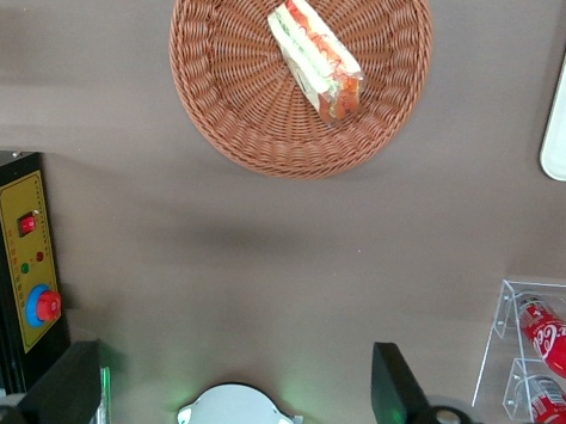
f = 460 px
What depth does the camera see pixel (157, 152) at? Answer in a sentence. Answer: It's roughly 0.618 meters from the lens.
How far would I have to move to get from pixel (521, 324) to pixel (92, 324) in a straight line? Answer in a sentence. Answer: They're about 0.619 meters apart.
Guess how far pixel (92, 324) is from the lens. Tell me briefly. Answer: About 0.718 meters.
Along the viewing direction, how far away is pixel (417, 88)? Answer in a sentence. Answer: The depth is 0.522 meters.
